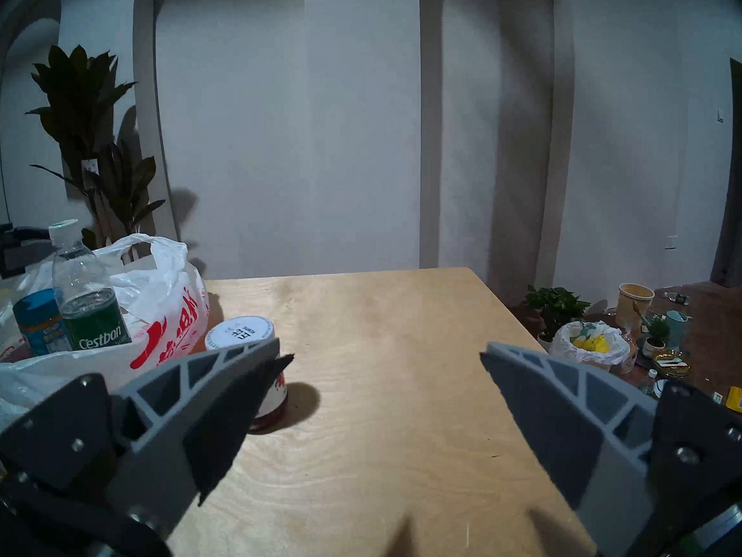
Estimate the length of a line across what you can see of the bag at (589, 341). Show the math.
Physical size ≈ 29.3 cm
Edge pixels: (555, 334), (630, 351)
Size in pixels = √((630 − 555)² + (351 − 334)²) = 77 px
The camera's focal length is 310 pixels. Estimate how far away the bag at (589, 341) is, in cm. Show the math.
Distance from the camera = focal length × physical size / size in pixels = 310 × 29.3 / 77 = 118.0 cm
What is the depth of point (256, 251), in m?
1.688
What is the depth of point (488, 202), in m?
1.745
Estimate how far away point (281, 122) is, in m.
1.493
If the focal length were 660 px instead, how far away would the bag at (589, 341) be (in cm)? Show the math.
Distance from the camera = focal length × physical size / size in pixels = 660 × 29.3 / 77 = 251.1 cm
